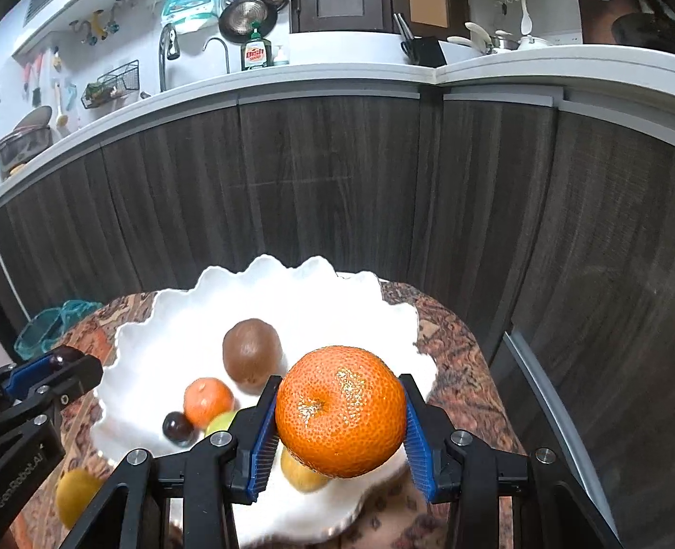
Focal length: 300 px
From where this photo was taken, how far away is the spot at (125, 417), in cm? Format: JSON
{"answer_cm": 17.8}

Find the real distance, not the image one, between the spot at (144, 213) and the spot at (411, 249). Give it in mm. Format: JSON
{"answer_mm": 715}

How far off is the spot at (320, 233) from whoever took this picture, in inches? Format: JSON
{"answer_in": 28.4}

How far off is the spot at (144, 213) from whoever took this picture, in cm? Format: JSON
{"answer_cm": 64.9}

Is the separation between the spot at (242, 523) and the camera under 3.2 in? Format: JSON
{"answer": false}

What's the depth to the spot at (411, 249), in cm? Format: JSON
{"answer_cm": 75.9}

